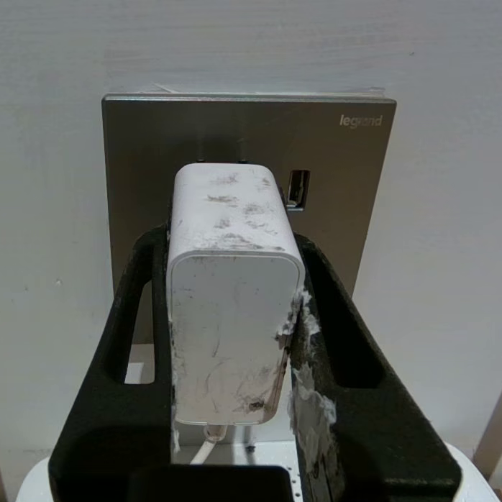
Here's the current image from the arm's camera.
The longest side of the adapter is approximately 2.4 in.
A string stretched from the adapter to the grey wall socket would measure 2.8 in.
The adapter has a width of 1.0 in.
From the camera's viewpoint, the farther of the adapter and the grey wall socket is the grey wall socket.
